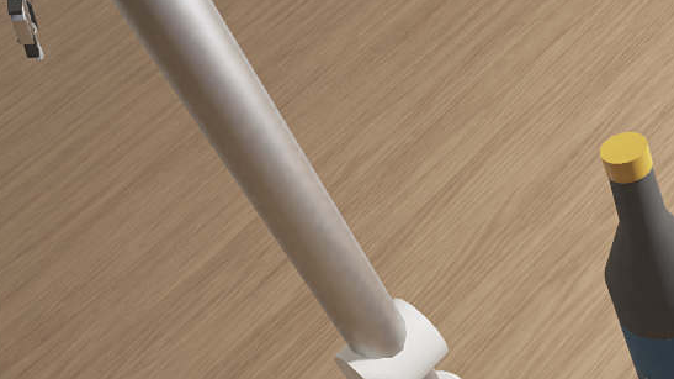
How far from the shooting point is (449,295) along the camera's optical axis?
0.94 metres

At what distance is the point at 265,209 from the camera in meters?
0.62

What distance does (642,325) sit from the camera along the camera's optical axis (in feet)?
1.97

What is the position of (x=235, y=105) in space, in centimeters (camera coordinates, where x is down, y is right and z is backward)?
(-5.4, -6.6, -57.3)

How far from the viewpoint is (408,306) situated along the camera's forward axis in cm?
73.8

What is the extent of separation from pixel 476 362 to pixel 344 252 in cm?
27.0

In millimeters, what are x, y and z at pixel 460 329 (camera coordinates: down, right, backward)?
(146, 129, -897)

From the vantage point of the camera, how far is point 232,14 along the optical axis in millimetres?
1788

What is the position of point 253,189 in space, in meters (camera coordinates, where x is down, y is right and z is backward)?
(0.000, -0.059, -0.613)

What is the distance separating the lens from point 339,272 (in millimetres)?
659

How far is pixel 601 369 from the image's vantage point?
78.4 cm

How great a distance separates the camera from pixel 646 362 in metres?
0.63

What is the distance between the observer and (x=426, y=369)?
735 millimetres
